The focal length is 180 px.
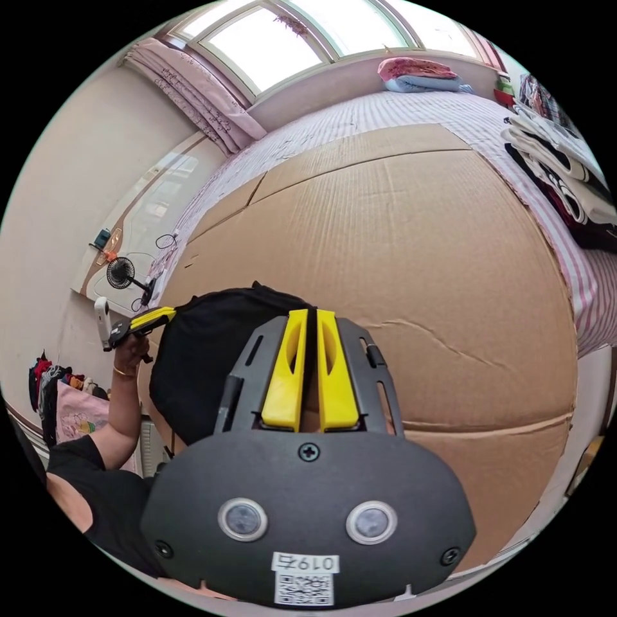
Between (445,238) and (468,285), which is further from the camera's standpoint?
(445,238)

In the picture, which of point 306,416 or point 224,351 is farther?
point 224,351

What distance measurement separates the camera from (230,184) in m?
1.272

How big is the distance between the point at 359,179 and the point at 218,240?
0.636m

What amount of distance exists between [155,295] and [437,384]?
1.583 meters

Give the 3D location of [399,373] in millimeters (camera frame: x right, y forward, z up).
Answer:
(120, 222, -80)

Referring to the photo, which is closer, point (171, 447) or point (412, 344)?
point (412, 344)

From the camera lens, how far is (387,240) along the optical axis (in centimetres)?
30.7

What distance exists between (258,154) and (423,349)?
7.145ft

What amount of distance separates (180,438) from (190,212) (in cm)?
222.8

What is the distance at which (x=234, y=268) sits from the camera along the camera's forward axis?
0.535 metres

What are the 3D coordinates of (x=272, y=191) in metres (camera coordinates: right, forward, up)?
(-0.164, 0.658, 0.523)

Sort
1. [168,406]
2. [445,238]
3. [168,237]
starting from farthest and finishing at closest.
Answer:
[168,237] > [168,406] > [445,238]

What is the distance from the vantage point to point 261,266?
1.514 feet

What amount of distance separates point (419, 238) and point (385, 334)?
0.616 ft

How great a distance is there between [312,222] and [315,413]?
0.432 meters

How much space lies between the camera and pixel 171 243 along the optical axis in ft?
4.641

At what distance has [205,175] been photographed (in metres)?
1.871

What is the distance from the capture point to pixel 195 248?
90.6 cm

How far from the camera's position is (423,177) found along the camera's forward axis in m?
0.321

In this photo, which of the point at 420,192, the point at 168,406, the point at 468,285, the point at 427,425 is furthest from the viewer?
the point at 168,406

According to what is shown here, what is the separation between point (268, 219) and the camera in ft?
1.834

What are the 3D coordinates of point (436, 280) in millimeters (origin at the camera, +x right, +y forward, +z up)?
(193, 238, 52)
